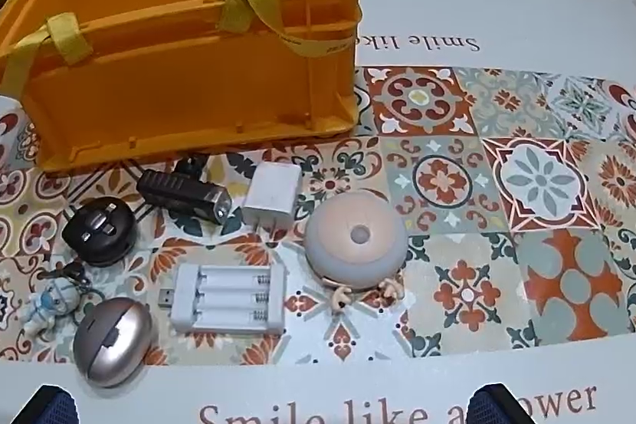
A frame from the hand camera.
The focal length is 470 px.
Q: Horizontal direction for moving the silver mouse to the white adapter? (left/right)
A) left B) right
A: B)
Q: Considering only the image's vertical axis, to reach the orange crate seen at column 181, row 66, which way does the white adapter need to move?
A) up B) down
A: A)
Q: Given that the orange crate seen at column 181, row 66 won't move, must the small figure keychain go left or right to reach it?
A) right B) left
A: A)
Q: Tell me whether the small figure keychain is left or right of the black torch in the image.
A) left B) right
A: A)
Q: How should the orange crate seen at column 181, row 66 be displaced, using the camera's left/right, up/down and forward/back directions, so that it sits where the white battery charger seen at column 231, row 297 is?
A) 1.5 inches left / 6.6 inches up / 0.1 inches forward B) 1.5 inches right / 6.6 inches down / 0.1 inches forward C) 1.5 inches left / 6.6 inches down / 0.1 inches forward D) 1.5 inches right / 6.6 inches up / 0.1 inches forward
A: B)
Q: In the image, should the black torch move up or down to reach the orange crate seen at column 181, row 66?
A) up B) down
A: A)
Q: Which direction in the image, down or up, should the orange crate seen at column 181, row 66 be moved toward the silver mouse?
A) up B) down
A: B)
Q: Would the gripper, opening to 0.7 inches, be wide enough for the white adapter?
A) Yes B) No
A: B)
